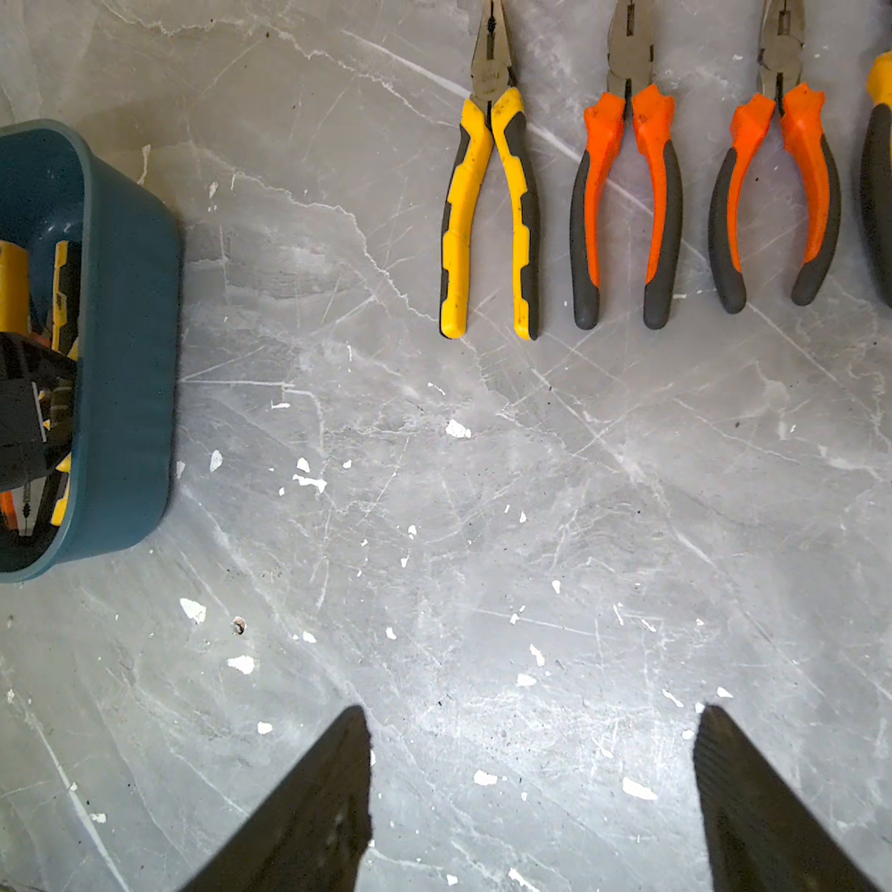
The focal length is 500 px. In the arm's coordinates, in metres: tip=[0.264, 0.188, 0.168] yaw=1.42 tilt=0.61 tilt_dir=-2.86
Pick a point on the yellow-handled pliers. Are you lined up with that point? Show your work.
Yellow-handled pliers: at (494, 103)
Where the gripper would land, going straight down: (615, 588)
Offset right in the picture ≈ -0.059 m
Offset up in the picture ≈ 0.235 m
Picture right, in the arm's axes = (cos(yaw), sin(yaw)) = (cos(1.42), sin(1.42)) = (0.150, 0.989)
Picture up, in the arm's axes = (-sin(yaw), cos(yaw)) = (-0.989, 0.150)
Move = offset right × picture right + offset up × picture up = -0.059 × (0.150, 0.989) + 0.235 × (-0.989, 0.150) = (-0.241, -0.023) m
Target = tip + move = (0.264, 0.188) + (-0.241, -0.023) = (0.023, 0.165) m
Distance to move = √((-0.241)² + (-0.023)²) = 0.242 m
Lined up (within 0.02 m)? 0.242 ≥ 0.02, so no
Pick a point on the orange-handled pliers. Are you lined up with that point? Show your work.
Orange-handled pliers: at (623, 91)
Where the gripper would land, going straight down: (615, 588)
Offset right in the picture ≈ 0.007 m
Offset up in the picture ≈ 0.228 m
Picture right, in the arm's axes = (cos(yaw), sin(yaw)) = (cos(1.42), sin(1.42)) = (0.150, 0.989)
Picture up, in the arm's axes = (-sin(yaw), cos(yaw)) = (-0.989, 0.150)
Move = offset right × picture right + offset up × picture up = 0.007 × (0.150, 0.989) + 0.228 × (-0.989, 0.150) = (-0.224, 0.041) m
Target = tip + move = (0.264, 0.188) + (-0.224, 0.041) = (0.040, 0.229) m
Distance to move = √((-0.224)² + 0.041²) = 0.228 m
Lined up (within 0.02 m)? 0.228 ≥ 0.02, so no
